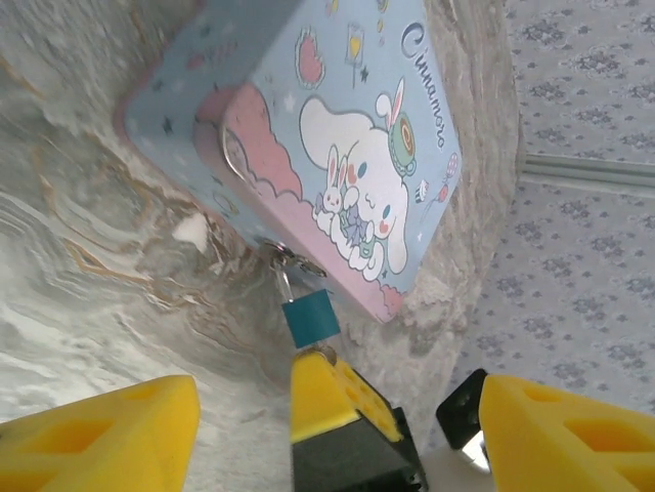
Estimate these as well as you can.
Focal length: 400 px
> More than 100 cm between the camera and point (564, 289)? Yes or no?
No.
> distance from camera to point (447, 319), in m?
0.586 m.
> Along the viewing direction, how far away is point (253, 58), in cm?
12.9 cm.
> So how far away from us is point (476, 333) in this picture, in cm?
73.9 cm.
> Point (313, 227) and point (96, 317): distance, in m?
0.106 m.
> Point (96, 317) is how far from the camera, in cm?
17.8 cm.
